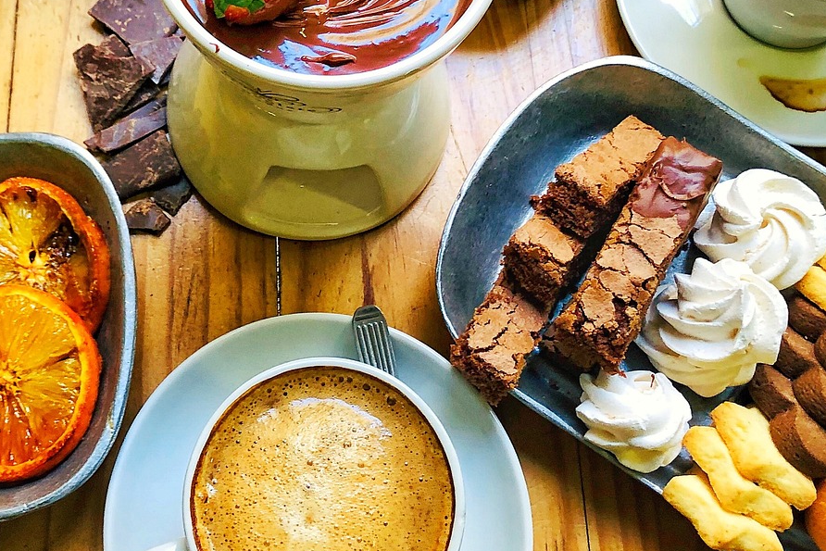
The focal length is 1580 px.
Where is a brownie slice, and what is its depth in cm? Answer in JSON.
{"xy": [635, 257], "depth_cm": 56.3}
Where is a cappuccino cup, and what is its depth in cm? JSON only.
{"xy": [317, 508], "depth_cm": 52.8}
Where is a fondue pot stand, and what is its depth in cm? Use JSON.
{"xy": [296, 114], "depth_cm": 50.9}
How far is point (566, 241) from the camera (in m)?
0.574
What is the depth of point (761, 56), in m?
0.616
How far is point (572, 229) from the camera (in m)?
0.583
